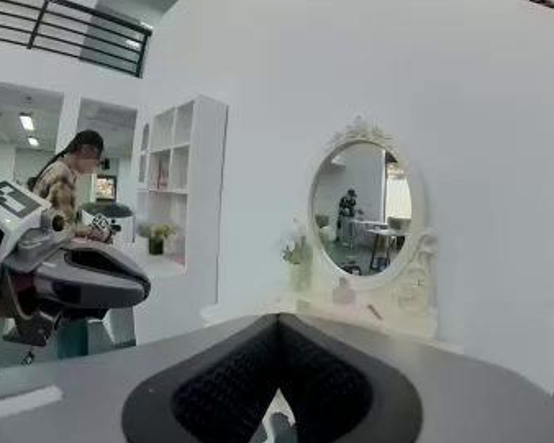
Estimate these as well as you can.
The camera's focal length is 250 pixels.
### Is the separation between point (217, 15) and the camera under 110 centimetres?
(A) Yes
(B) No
(B)

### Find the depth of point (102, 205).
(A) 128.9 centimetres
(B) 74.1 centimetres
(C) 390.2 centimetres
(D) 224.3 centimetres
(D)

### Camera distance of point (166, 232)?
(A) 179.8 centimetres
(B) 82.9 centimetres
(A)

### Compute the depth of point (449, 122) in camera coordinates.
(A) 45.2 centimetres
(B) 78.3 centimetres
(B)

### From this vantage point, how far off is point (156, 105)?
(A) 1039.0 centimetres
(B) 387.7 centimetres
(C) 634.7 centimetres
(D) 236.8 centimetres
(D)

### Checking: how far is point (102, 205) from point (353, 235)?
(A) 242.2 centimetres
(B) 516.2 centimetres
(A)

